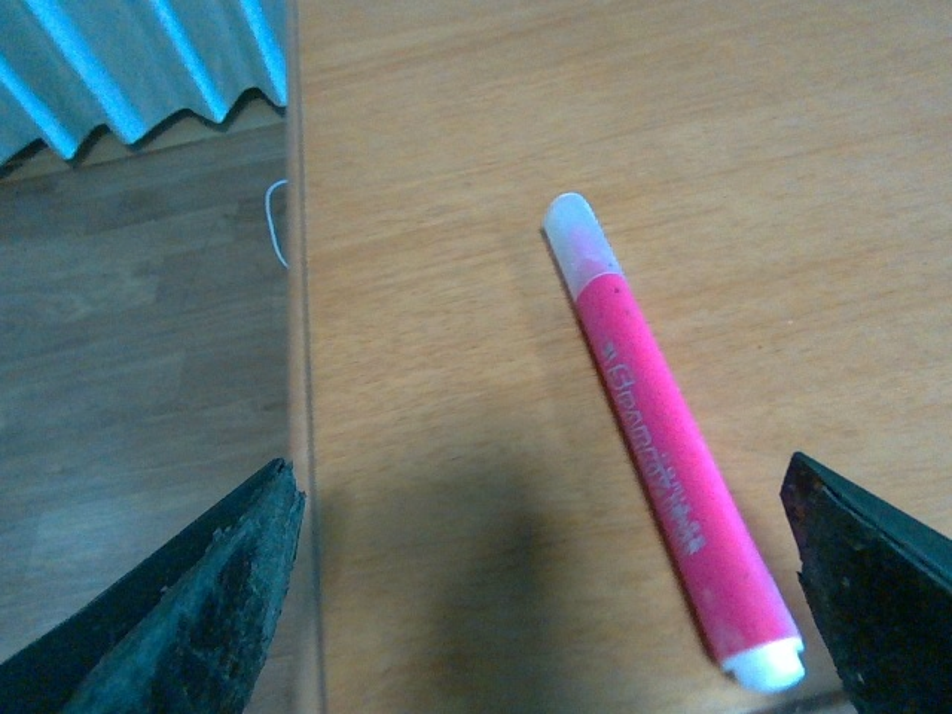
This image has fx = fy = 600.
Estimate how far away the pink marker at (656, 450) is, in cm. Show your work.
Physical size ~ 1.6 cm
Opposite edges: (633, 462), (699, 430)
Size in the image = sqrt((699 - 633)**2 + (462 - 430)**2) = 73 px
Distance from the camera = focal length * physical size / size in the image = 600 * 1.6 / 73 = 13.2 cm
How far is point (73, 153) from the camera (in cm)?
119.4
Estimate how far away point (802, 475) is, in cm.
9.6
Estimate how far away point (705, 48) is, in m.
0.26
